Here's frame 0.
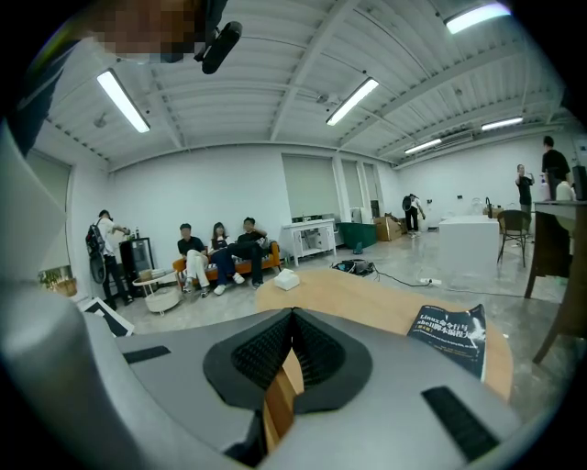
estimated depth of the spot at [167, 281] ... 2.06m
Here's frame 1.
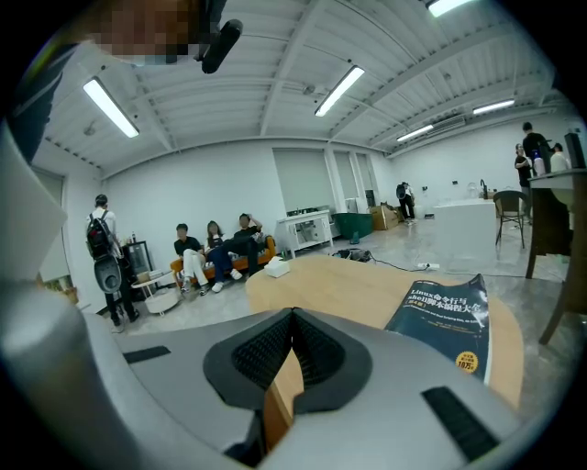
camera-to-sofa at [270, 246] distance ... 2.27m
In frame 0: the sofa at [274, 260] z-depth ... 2.28m
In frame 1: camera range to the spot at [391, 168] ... 4.43m
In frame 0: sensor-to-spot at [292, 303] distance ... 0.54m
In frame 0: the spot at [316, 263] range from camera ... 2.53m
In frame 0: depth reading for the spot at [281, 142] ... 2.66m
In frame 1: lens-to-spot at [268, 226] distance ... 2.89m
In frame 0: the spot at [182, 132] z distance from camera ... 1.77m
